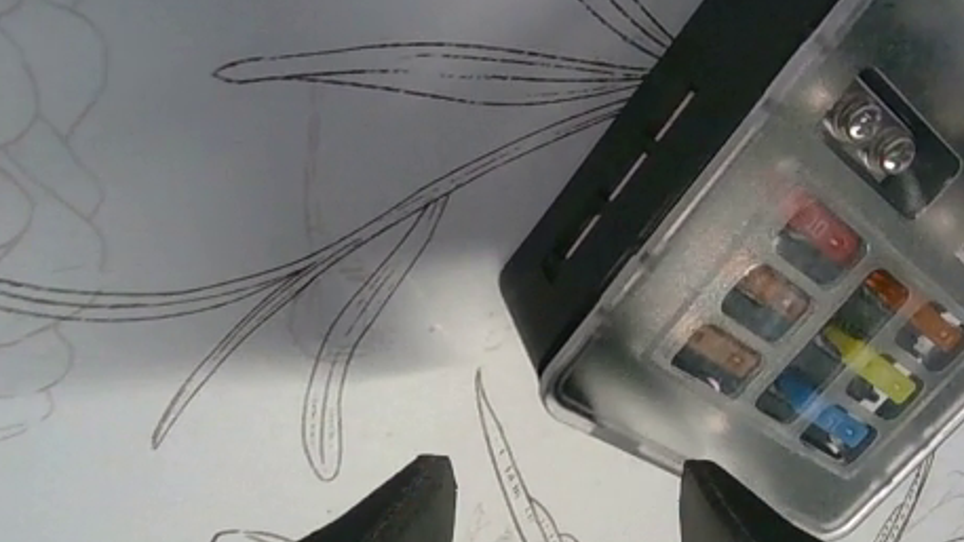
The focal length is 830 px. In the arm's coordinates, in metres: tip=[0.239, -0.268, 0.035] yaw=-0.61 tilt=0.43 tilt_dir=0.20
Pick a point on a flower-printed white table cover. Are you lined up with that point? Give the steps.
Flower-printed white table cover: at (241, 119)
Where the gripper would land: (499, 385)
Error right in the picture ~ -0.040 m
Error up in the picture ~ 0.059 m
Picture right, in the arm's axes = (cos(yaw), sin(yaw)) = (cos(-0.61), sin(-0.61)) = (0.820, -0.573)
Picture up, in the arm's axes = (-sin(yaw), cos(yaw)) = (0.573, 0.820)
Move = error right * picture right + error up * picture up = -0.040 * (0.820, -0.573) + 0.059 * (0.573, 0.820) = (0.001, 0.071) m
Goal = tip + move = (0.239, -0.268) + (0.001, 0.071) = (0.240, -0.197) m
Length of the move = sqrt(0.001**2 + 0.071**2) = 0.071 m
Lined up (within 0.02 m)? 0.071 >= 0.02, so no
